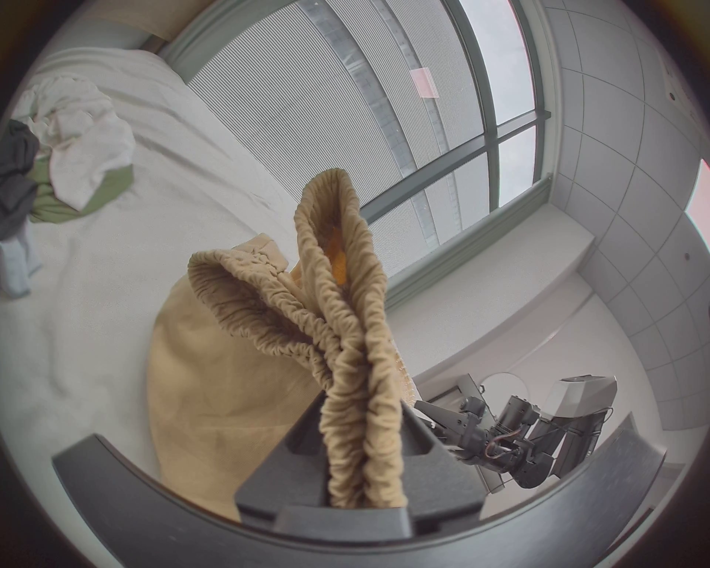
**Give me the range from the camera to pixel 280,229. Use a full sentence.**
The distance from the camera to pixel 280,229 is 58.6 cm.

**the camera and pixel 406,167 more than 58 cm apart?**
yes

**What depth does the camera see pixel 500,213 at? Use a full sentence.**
The camera sees pixel 500,213 at a depth of 160.4 cm.

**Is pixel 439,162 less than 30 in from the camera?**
no

